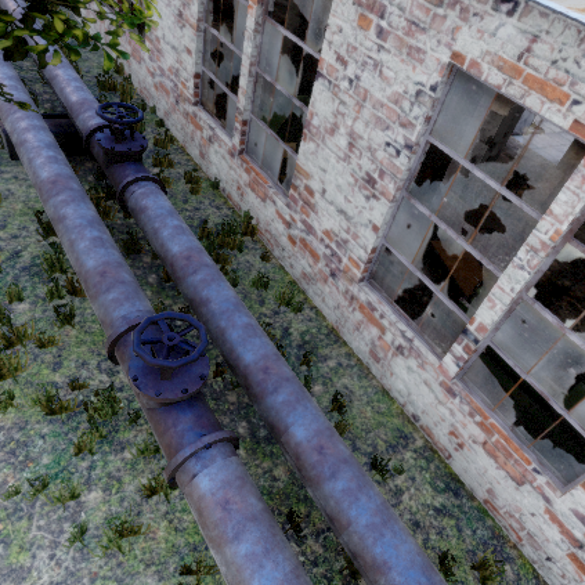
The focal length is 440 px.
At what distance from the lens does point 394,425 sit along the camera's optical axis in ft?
20.4

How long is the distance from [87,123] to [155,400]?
19.1 feet

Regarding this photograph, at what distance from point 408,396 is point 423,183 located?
736 cm

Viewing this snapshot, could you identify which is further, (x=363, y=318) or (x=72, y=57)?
(x=363, y=318)

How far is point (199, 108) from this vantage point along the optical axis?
380 inches

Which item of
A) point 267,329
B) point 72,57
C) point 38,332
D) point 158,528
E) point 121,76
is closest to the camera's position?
point 72,57

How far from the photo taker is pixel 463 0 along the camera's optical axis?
4153 millimetres

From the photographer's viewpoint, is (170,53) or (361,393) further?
(170,53)

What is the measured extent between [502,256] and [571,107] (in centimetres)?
638

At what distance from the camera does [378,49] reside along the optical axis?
5164mm

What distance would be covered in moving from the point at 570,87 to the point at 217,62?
43.6ft

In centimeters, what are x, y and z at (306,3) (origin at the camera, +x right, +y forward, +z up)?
(38, 1046, 673)

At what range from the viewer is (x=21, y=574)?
4.35 meters

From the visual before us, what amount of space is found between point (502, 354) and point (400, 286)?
3579mm

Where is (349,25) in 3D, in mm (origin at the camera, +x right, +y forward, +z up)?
(724, 5452, 3273)

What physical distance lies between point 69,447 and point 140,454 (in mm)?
775

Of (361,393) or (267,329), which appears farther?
(267,329)

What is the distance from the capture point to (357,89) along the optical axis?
18.4 feet

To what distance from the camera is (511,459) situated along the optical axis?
5.01 metres

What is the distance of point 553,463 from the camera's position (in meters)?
5.78

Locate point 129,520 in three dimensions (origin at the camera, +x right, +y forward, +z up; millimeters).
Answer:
(-1536, 4391, -2194)

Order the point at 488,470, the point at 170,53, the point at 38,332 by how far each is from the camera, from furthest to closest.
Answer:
the point at 170,53
the point at 38,332
the point at 488,470

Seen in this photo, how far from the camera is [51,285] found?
6.90 meters
